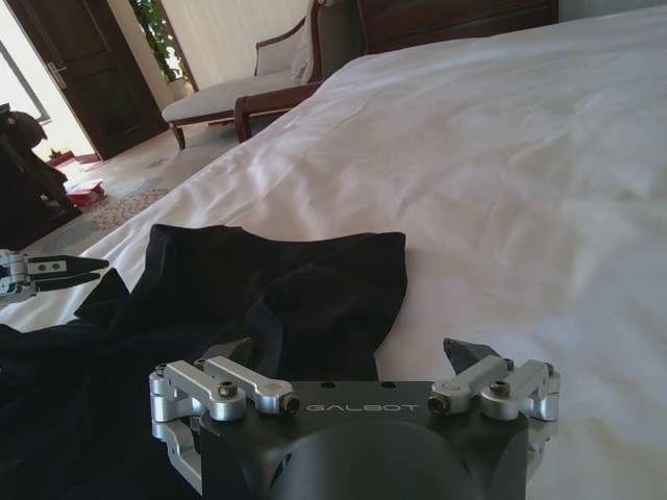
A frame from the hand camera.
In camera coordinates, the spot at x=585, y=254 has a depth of 32 centimetres.
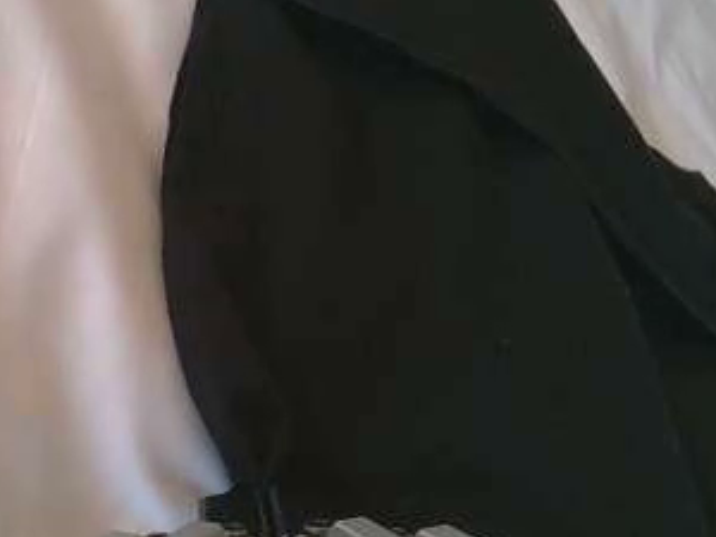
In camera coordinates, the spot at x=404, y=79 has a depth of 34 centimetres.
